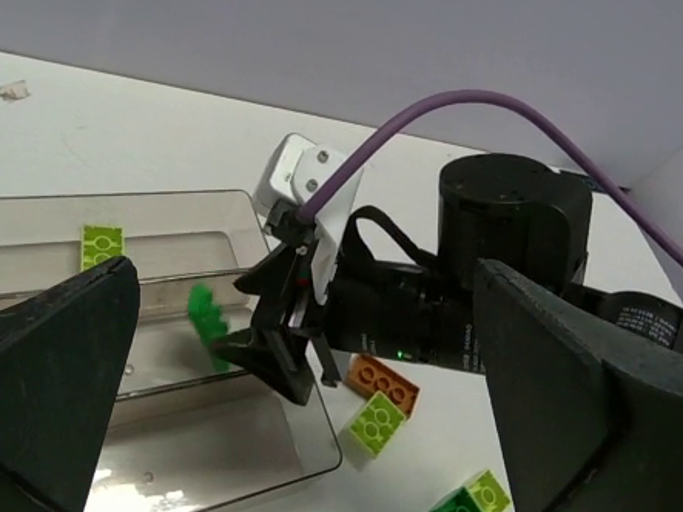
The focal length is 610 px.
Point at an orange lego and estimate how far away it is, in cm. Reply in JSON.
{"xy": [369, 377], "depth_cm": 52.1}
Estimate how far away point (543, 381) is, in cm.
10.0
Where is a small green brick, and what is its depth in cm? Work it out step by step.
Position in the image: (378, 421)
Edges: (361, 443), (392, 404)
Apparent size = √((392 − 361)² + (443 − 404)²) = 50 px
Physical size ≈ 4.2 cm
Distance = focal length × physical size ÷ apparent size = 610 × 4.2 ÷ 50 = 51.2 cm
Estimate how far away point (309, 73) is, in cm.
66.8
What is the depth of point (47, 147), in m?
0.54
